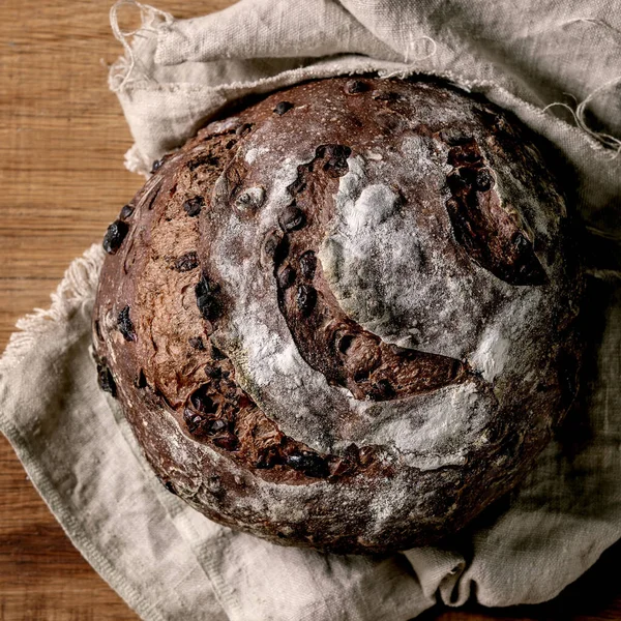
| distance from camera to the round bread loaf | 51.2 cm |
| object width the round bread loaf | 21.0 cm |
